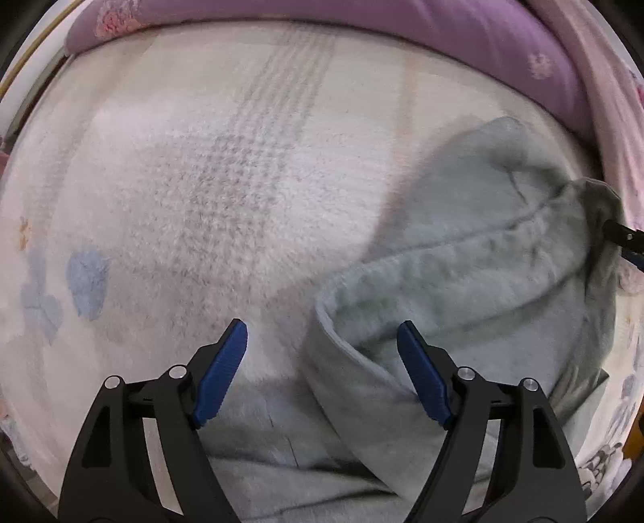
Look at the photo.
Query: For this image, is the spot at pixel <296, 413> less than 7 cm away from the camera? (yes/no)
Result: no
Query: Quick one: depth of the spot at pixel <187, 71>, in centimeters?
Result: 12.6
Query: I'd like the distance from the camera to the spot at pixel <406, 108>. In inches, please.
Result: 5.3
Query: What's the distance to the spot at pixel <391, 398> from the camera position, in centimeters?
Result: 8.6
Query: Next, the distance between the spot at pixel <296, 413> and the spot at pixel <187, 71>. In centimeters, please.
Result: 24.2
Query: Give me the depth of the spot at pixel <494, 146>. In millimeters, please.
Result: 126
